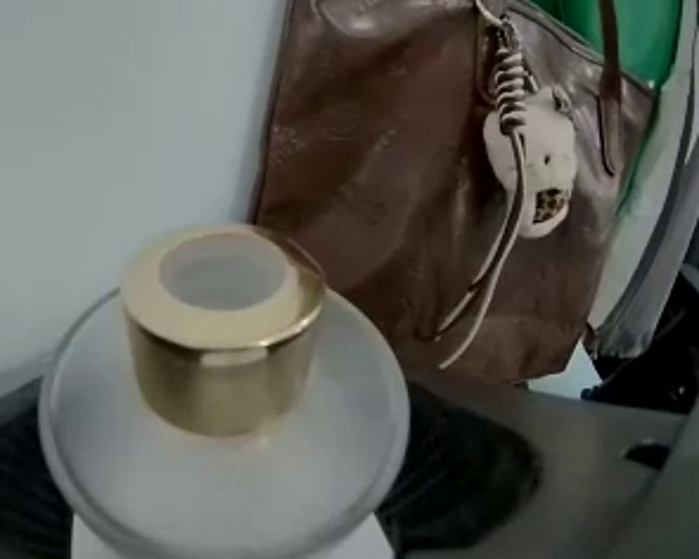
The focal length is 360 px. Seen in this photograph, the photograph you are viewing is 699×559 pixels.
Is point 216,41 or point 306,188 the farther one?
point 306,188

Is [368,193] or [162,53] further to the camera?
[368,193]

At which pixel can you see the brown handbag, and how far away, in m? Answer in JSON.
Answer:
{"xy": [406, 176], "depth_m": 0.191}

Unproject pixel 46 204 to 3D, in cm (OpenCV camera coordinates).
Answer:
(-11.2, -2.3, 10.0)

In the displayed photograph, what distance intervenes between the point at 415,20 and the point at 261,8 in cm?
8.3

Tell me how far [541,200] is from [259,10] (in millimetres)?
176

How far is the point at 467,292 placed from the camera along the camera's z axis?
223 mm

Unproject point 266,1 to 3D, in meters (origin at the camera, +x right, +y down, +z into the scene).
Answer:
(-0.029, -0.125, 0.128)

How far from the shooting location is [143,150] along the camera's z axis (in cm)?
12.0

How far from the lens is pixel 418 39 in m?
0.165

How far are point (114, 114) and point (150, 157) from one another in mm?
25

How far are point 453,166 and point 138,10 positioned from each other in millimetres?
172

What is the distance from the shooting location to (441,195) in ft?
0.657

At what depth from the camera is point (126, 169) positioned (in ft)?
0.391

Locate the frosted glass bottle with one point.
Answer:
(223, 465)

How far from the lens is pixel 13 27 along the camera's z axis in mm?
59

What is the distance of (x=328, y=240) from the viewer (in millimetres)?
195

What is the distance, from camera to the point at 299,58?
0.148 meters

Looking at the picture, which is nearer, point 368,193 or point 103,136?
point 103,136
